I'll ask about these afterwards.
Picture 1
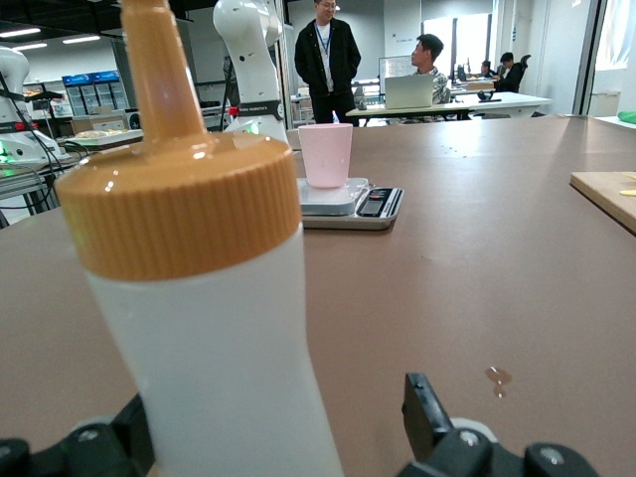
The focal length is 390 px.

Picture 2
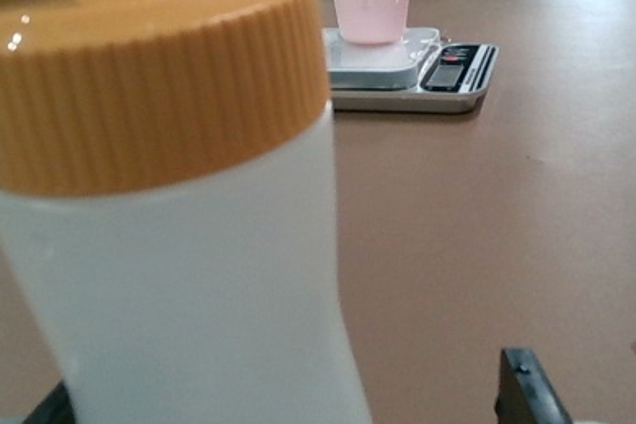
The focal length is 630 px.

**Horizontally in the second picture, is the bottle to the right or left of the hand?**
Left.

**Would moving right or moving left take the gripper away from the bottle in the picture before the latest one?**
Right.

